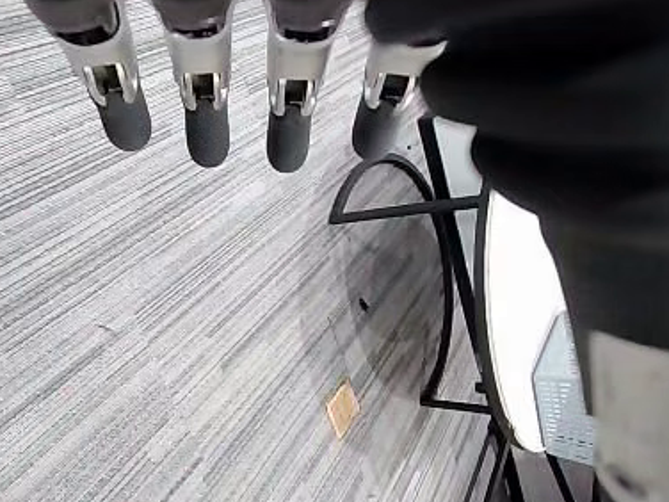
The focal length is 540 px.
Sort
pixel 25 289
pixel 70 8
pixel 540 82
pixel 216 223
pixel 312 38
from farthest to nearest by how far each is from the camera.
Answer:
pixel 216 223
pixel 25 289
pixel 312 38
pixel 70 8
pixel 540 82

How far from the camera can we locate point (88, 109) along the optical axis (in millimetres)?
643

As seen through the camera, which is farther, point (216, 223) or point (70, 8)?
point (216, 223)

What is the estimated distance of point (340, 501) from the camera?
3.250 ft

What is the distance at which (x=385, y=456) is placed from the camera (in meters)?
1.141

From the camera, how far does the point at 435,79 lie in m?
0.080

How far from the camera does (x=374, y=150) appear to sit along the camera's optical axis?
15.7 cm

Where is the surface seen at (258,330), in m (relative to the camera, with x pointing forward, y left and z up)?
(0.850, 0.123, -0.128)

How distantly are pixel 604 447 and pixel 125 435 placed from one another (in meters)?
0.654

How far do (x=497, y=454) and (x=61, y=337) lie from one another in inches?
58.97

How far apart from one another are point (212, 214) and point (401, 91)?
0.686 metres

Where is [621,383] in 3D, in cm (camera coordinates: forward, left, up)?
(8.9, -4.4, -2.1)

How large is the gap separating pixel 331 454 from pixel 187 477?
0.343 metres

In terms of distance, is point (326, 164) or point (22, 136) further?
point (326, 164)

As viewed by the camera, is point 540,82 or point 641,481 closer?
point 540,82

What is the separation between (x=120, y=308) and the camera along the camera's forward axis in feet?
2.140

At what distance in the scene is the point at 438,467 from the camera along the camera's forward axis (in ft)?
4.454

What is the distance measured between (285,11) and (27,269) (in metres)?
0.564

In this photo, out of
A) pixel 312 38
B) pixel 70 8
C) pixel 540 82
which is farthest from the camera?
pixel 312 38

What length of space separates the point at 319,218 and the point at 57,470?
2.021ft

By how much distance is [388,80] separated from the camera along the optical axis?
133mm

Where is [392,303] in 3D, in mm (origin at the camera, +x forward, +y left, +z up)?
(1225, -126, -119)

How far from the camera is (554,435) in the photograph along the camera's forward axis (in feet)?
3.316
